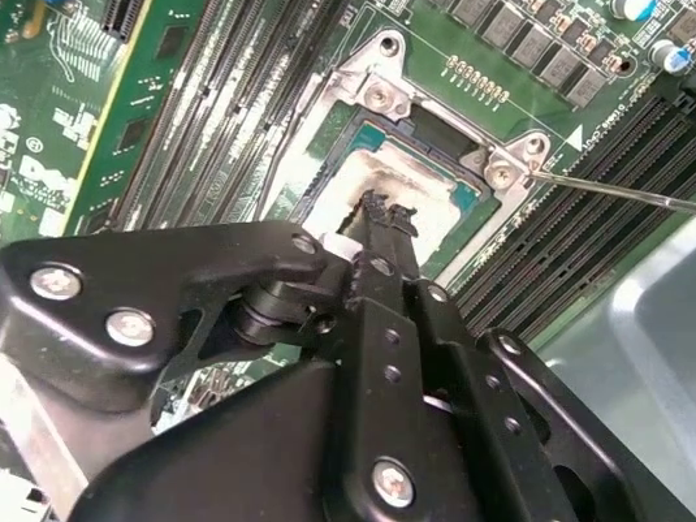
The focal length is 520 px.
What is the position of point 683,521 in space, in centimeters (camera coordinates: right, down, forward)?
(5.8, 4.5, 8.9)

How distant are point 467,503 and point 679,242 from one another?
0.490 feet

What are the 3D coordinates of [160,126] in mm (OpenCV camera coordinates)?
(-59, -42, 160)

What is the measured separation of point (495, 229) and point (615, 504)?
4.07 inches

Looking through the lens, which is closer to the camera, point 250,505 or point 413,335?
point 250,505

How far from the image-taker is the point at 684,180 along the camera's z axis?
167 mm

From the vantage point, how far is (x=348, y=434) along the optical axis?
6.7 centimetres

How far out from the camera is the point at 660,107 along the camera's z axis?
0.153m

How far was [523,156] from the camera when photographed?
16.5 centimetres

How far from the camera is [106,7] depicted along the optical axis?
0.144 metres

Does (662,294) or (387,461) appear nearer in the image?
(387,461)

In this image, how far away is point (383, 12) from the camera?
0.143m

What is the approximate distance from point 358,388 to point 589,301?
151 mm

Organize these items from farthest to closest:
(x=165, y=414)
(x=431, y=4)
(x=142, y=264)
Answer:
(x=165, y=414)
(x=431, y=4)
(x=142, y=264)

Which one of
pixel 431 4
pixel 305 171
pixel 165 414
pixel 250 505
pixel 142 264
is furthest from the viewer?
pixel 165 414

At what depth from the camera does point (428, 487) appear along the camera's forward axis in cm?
6.5

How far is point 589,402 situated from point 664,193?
2.96 inches

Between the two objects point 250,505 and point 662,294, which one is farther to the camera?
point 662,294

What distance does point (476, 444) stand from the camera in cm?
8.2

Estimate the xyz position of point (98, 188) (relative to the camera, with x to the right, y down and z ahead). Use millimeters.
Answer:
(-73, -21, 149)

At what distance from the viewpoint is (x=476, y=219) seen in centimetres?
17.7

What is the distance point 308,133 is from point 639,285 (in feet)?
0.427

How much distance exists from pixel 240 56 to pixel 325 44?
0.025 meters
